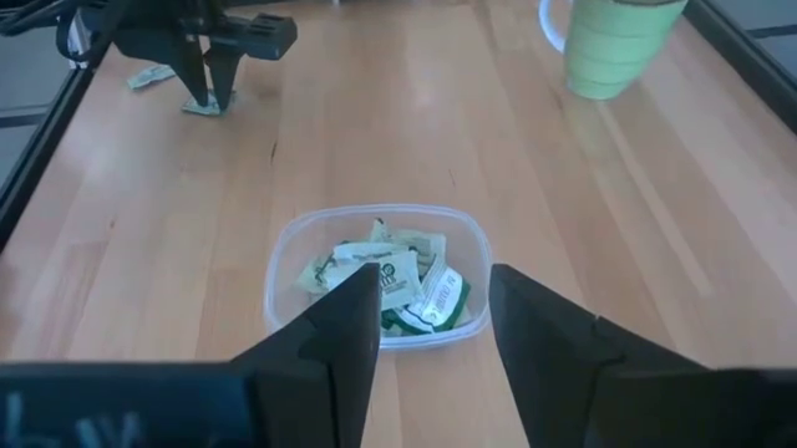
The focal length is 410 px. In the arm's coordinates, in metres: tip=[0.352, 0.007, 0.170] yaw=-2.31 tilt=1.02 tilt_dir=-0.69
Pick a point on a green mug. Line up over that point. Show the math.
Green mug: pixel (618, 31)
Where the gripper would land: (435, 427)
Offset right in the image ≈ 0.167 m
Offset up in the image ≈ 0.280 m
Image right, in the arm's axes = (cos(yaw), sin(yaw)) = (cos(-2.31), sin(-2.31)) = (-0.674, -0.739)
Image up, in the arm's axes = (-sin(yaw), cos(yaw)) = (0.739, -0.674)
Move = offset right × image right + offset up × image up = 0.167 × (-0.674, -0.739) + 0.280 × (0.739, -0.674) = (0.094, -0.312) m
Goal = tip + move = (0.352, 0.007) + (0.094, -0.312) = (0.446, -0.305) m
Distance to move = √(0.094² + (-0.312)²) = 0.326 m
Lined up before the move (within 0.02 m)? 0.326 ≥ 0.02, so no
